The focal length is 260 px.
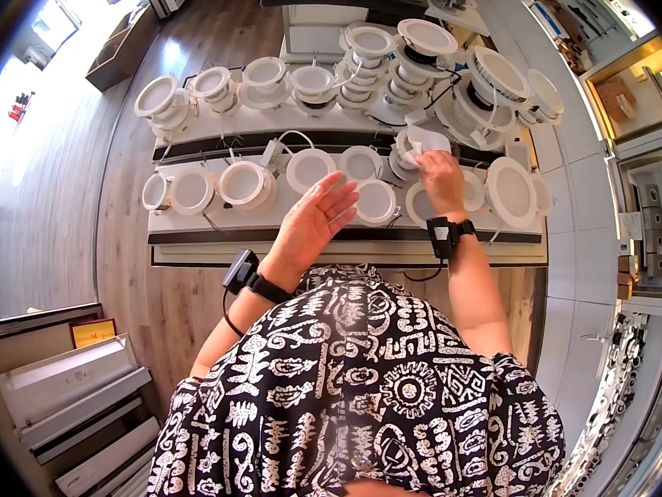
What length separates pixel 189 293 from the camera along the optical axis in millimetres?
1274

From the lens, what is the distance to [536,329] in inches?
57.50

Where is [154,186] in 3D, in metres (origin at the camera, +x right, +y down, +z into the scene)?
(-0.391, -0.141, 0.453)

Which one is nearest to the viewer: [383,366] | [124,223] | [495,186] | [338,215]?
[383,366]

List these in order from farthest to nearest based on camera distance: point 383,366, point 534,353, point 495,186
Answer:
point 534,353, point 495,186, point 383,366

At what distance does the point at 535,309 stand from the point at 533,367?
54.2 centimetres

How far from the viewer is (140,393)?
3.601 ft

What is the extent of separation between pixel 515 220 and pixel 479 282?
0.25 metres

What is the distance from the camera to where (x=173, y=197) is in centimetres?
39.7

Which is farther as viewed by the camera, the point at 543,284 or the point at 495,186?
the point at 543,284

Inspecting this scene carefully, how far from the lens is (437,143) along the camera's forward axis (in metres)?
0.45

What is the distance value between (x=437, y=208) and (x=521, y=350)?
6.052ft

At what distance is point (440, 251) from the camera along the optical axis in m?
0.39

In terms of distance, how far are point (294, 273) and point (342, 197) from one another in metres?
0.13

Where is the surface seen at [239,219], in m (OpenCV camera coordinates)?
(-0.177, -0.057, 0.467)

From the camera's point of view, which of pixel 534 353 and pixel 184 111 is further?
pixel 534 353

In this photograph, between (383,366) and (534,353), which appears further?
(534,353)

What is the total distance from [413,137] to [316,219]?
26.2 centimetres

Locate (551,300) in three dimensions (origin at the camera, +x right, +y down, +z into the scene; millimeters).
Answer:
(1646, 368, 1334)

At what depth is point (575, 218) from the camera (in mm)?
1136

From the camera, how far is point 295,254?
13.82 inches

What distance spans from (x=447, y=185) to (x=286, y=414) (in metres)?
0.40

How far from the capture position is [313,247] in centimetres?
38.1
